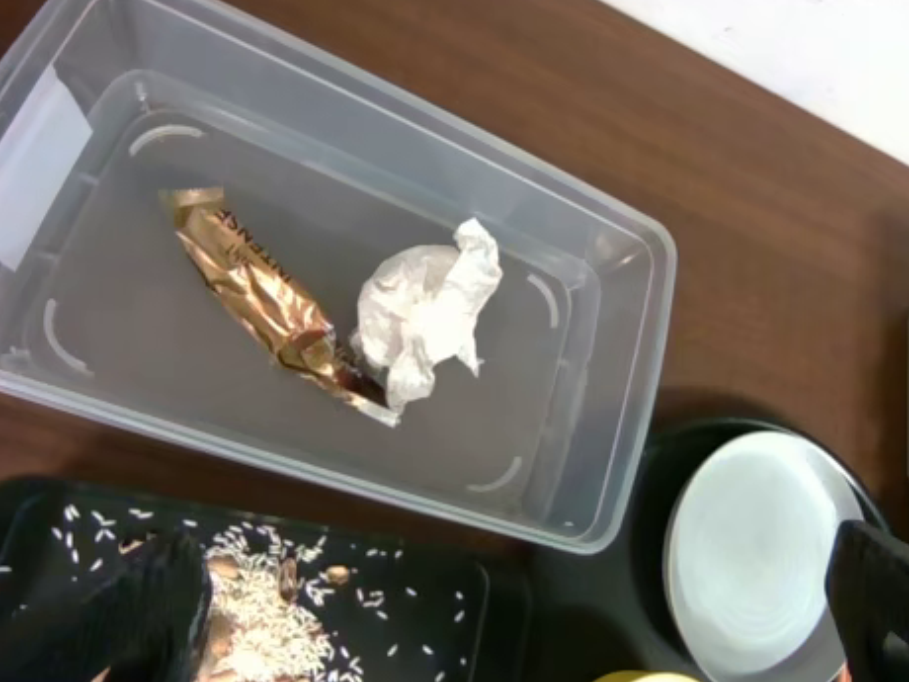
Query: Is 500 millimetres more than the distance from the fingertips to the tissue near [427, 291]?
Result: yes
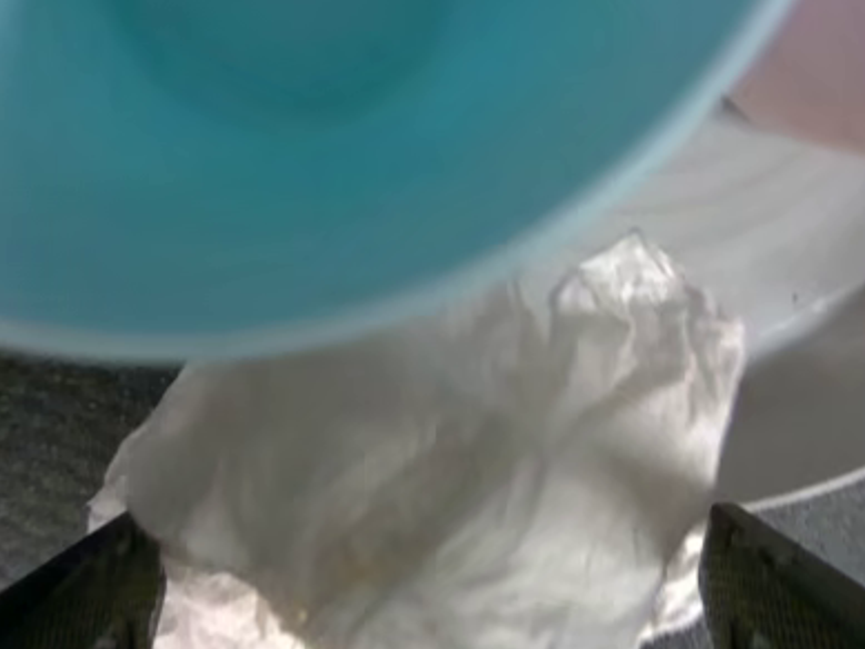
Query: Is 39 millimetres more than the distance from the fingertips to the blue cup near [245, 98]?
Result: no
